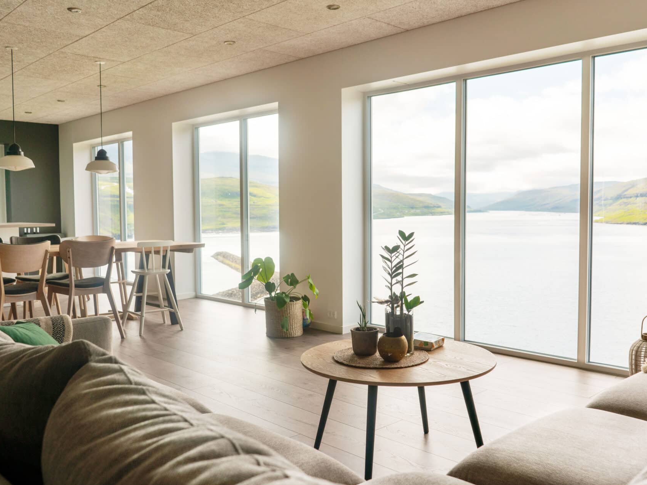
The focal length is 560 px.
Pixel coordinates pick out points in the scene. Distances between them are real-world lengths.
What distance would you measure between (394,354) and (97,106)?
273 inches

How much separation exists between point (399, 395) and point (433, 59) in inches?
102

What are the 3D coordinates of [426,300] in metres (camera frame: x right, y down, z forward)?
(0.91, 0.51, 4.85)

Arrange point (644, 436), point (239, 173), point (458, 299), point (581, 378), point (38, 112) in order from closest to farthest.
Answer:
point (644, 436) < point (581, 378) < point (458, 299) < point (239, 173) < point (38, 112)

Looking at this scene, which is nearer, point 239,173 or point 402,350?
point 402,350

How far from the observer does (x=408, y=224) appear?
498 cm

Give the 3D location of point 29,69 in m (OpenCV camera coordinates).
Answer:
(-3.00, -1.77, 5.83)

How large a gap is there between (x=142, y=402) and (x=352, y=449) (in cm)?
206

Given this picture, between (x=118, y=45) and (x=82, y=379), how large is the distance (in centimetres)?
470

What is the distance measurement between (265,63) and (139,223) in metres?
3.35

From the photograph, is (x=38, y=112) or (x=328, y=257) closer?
(x=328, y=257)

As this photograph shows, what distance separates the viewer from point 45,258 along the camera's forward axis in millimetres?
5044

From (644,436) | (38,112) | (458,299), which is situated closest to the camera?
(644,436)

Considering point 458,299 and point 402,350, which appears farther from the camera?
point 458,299

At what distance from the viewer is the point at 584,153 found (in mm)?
3797

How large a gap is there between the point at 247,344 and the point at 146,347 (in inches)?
33.6

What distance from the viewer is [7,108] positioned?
7972 millimetres

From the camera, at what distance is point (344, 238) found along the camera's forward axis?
5.11 m

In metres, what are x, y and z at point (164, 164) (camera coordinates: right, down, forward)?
(-2.03, -1.01, 7.24)

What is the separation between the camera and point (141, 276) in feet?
19.9

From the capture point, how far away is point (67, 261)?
5.13 metres

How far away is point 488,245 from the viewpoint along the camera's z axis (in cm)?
442

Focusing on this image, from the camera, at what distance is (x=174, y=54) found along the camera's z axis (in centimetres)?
520
